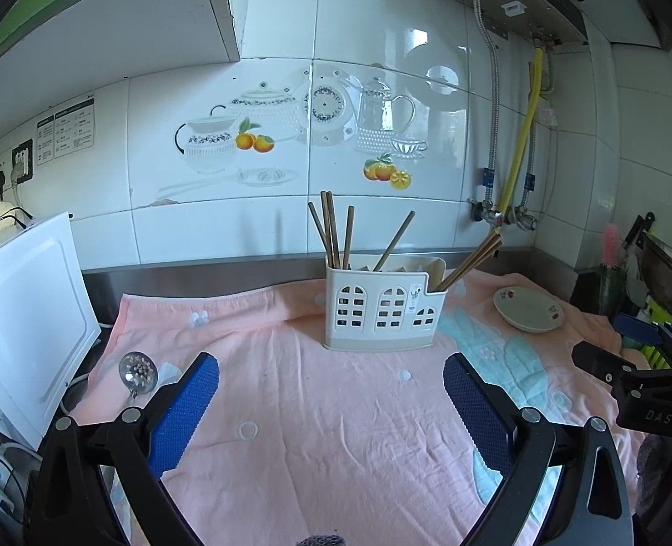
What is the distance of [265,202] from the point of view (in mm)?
463

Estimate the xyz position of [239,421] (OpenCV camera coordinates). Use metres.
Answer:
(-0.119, 0.184, 0.299)

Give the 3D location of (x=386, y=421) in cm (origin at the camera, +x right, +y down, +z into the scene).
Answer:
(6.5, 18.7, 31.5)

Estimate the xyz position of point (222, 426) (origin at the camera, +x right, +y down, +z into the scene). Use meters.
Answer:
(-0.139, 0.188, 0.287)

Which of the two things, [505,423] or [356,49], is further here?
[356,49]

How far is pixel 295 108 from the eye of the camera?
1.338 feet

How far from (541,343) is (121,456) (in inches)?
24.90

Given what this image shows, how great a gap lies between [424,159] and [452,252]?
0.212 m

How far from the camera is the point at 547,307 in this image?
533 millimetres

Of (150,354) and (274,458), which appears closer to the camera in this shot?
(274,458)

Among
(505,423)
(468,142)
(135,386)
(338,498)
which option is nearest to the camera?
(505,423)

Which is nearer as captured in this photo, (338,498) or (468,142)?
(338,498)

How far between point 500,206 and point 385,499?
24.98 inches

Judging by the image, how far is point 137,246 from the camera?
42.6 cm

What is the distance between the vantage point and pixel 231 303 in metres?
0.480

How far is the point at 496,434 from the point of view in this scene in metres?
0.064

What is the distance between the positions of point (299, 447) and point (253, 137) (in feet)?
1.497

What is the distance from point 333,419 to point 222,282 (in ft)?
0.998

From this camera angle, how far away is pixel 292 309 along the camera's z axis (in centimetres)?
49.5

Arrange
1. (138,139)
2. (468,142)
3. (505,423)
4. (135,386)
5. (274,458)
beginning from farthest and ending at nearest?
(468,142) > (138,139) > (135,386) > (274,458) > (505,423)

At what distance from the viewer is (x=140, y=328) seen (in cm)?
42.0

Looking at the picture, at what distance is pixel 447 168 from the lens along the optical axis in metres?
0.520

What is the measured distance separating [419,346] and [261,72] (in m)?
0.537
